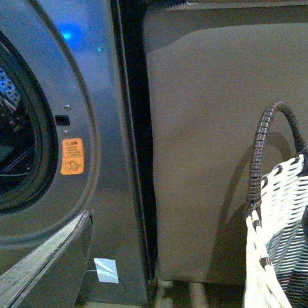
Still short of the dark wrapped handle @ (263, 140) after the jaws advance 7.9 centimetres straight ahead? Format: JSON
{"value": true}

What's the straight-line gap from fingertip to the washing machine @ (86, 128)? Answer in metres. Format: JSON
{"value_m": 0.289}

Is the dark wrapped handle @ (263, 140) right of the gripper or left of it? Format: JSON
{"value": "right"}

